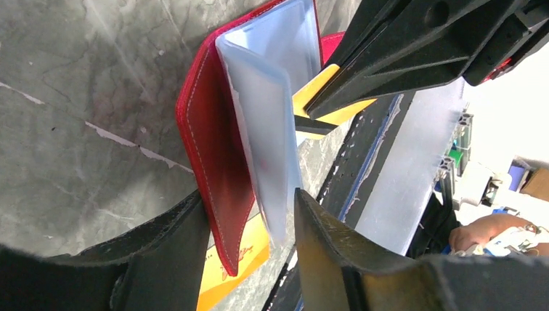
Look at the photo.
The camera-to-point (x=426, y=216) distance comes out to 99.3 cm.
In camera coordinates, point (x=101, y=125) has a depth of 13.0 cm.
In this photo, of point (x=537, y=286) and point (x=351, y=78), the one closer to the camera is point (x=537, y=286).
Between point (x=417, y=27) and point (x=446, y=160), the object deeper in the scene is point (x=446, y=160).
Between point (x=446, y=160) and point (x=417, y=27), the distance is 73.3 cm.
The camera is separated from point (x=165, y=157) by 15.9 cm.
